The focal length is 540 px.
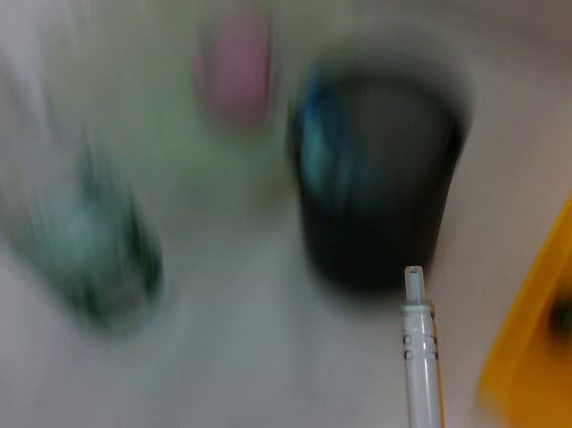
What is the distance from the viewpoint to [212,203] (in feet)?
1.396

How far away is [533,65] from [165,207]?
0.332 meters

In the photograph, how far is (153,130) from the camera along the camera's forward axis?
455mm

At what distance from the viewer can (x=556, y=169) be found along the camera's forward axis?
40.4 centimetres

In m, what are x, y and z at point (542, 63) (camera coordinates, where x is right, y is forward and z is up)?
(0.222, 0.472, 0.131)

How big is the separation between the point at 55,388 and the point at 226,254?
140mm

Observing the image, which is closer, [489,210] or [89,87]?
[489,210]

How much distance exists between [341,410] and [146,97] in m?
0.315

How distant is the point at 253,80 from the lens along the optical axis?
0.453 meters

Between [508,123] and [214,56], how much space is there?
0.246 meters

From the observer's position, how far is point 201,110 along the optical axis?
466mm

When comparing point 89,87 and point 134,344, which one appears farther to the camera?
point 89,87

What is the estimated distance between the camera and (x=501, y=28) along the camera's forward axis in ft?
1.505

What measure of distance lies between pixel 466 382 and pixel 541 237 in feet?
0.393

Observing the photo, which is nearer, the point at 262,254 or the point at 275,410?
the point at 275,410

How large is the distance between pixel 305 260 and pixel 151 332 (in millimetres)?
116

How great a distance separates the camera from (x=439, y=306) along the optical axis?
1.139 ft

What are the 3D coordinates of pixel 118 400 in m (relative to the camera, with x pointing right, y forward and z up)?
(-0.104, 0.342, -0.116)

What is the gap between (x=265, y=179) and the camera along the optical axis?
434 mm

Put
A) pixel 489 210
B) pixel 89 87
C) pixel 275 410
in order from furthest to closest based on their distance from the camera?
pixel 89 87, pixel 489 210, pixel 275 410

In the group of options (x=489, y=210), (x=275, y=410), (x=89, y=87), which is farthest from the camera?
(x=89, y=87)

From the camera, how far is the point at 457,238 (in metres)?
0.375

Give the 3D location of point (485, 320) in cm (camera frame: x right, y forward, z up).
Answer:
(12.4, 33.7, -6.6)
